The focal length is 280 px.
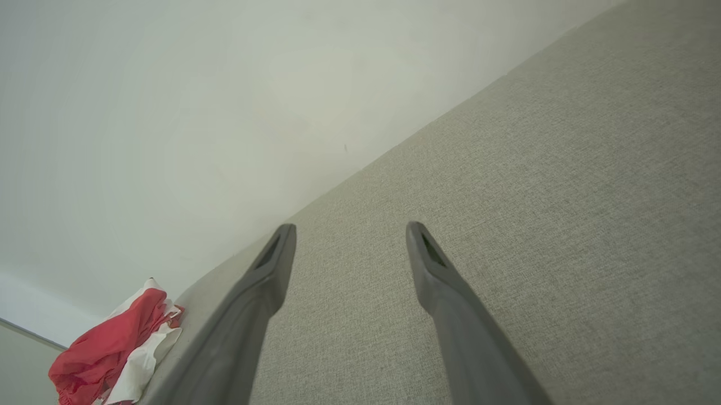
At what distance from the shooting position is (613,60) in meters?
0.257

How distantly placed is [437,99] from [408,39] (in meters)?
0.122

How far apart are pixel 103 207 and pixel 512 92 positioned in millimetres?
949

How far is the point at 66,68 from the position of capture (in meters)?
0.521

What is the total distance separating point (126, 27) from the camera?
0.482m

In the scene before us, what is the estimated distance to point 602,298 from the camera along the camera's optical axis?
0.145 m

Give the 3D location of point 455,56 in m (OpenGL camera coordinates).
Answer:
(0.174, 0.311, -0.505)

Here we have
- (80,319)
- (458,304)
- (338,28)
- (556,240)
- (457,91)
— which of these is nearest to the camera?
(458,304)

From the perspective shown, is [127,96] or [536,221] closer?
[536,221]

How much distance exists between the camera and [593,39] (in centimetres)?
30.9

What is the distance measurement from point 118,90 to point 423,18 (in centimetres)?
61.8

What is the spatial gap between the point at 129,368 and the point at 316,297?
353 mm

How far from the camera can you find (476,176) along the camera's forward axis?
0.848 feet

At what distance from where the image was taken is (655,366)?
0.384 feet

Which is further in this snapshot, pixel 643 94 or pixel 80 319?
pixel 80 319

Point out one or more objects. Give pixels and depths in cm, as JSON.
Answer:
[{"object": "garment", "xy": [110, 352], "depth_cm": 40.6}]

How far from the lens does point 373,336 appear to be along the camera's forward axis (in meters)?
0.216

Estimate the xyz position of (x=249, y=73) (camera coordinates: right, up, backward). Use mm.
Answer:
(-215, 290, -525)
